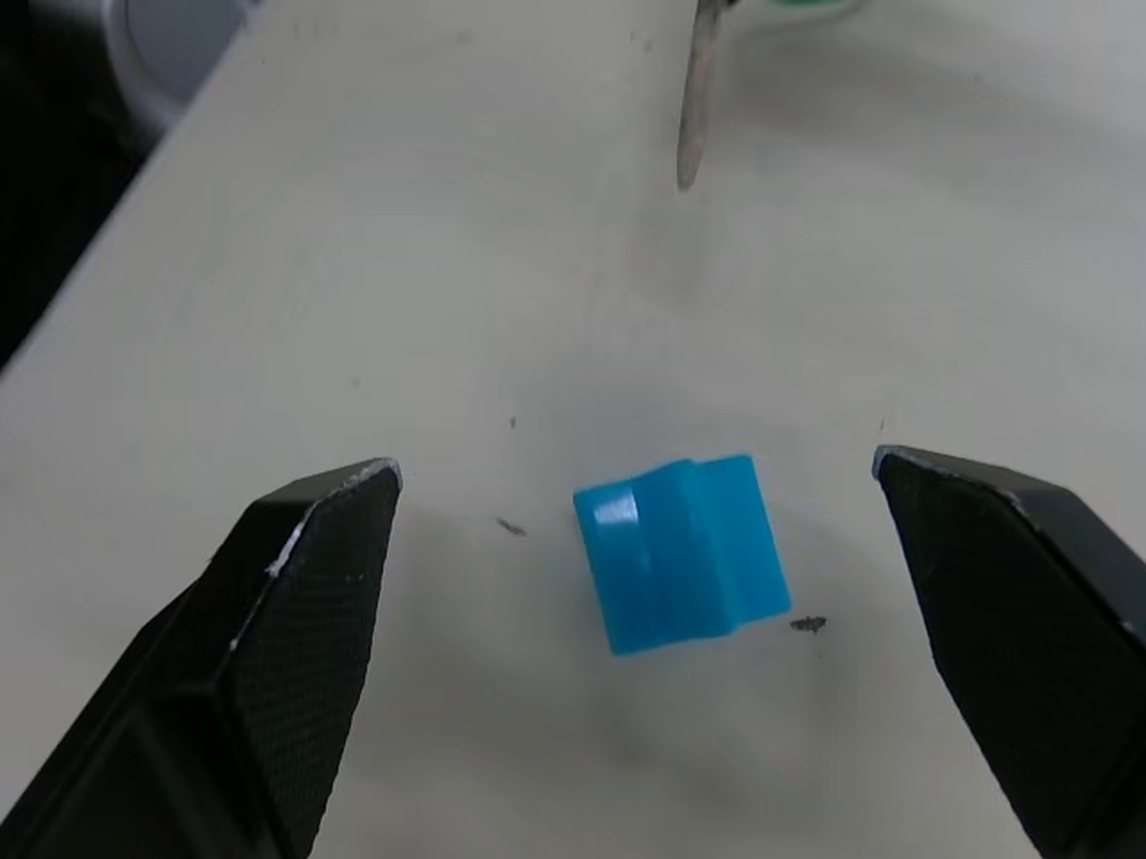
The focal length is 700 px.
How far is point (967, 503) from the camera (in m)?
0.078
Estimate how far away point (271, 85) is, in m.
0.155
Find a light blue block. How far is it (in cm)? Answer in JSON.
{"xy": [677, 535], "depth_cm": 11.1}
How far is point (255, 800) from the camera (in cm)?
6.1
